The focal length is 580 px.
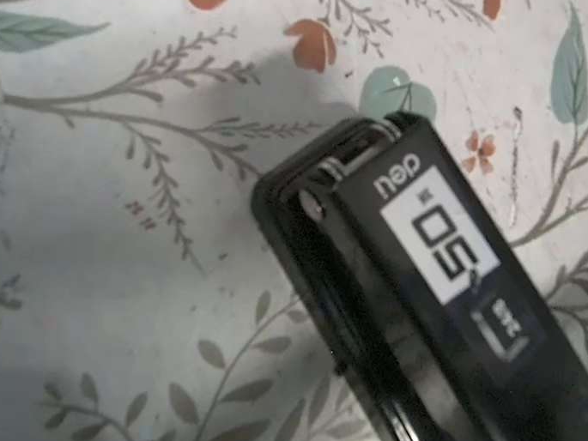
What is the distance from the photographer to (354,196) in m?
0.095

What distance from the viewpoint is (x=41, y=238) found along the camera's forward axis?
112 mm

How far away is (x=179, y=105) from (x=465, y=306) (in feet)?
0.218

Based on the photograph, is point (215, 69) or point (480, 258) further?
point (215, 69)

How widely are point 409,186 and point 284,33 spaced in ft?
0.159

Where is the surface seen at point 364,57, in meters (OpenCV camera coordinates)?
(0.017, -0.036, 0.131)

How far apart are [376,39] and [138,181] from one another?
60mm

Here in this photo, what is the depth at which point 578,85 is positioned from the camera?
0.151 metres

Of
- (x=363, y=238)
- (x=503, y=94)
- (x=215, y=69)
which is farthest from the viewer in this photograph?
(x=503, y=94)

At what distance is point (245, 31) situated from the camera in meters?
0.122

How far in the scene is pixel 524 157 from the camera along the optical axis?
0.145 meters

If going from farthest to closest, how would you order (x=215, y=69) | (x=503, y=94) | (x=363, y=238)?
(x=503, y=94), (x=215, y=69), (x=363, y=238)

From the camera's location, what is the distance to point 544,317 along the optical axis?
0.100 metres

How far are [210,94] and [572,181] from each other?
3.91 inches

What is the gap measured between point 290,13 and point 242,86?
0.019m

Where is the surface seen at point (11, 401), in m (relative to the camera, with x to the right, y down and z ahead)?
(-0.047, 0.028, 0.112)

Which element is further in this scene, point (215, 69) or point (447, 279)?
point (215, 69)

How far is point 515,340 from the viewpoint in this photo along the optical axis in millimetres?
98

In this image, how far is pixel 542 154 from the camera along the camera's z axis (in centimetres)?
14.7

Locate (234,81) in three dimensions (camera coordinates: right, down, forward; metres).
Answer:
(-0.012, -0.028, 0.122)

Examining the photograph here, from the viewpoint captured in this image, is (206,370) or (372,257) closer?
(372,257)

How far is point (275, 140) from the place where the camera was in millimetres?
125
